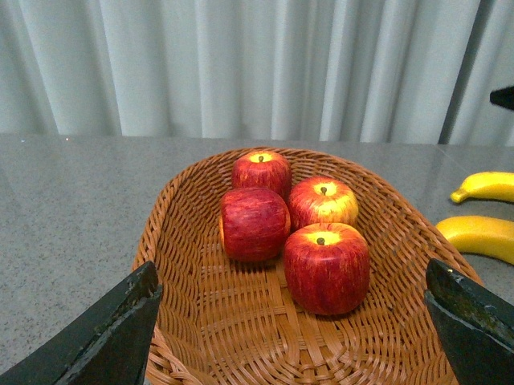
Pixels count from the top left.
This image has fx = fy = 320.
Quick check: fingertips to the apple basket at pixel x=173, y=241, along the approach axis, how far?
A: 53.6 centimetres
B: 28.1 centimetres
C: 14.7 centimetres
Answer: C
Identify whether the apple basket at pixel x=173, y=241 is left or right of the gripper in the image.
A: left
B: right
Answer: A
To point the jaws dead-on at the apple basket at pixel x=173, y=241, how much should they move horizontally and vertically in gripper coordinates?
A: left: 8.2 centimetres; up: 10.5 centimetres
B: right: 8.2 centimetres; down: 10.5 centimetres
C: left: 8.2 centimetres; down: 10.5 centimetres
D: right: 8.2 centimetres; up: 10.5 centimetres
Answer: C
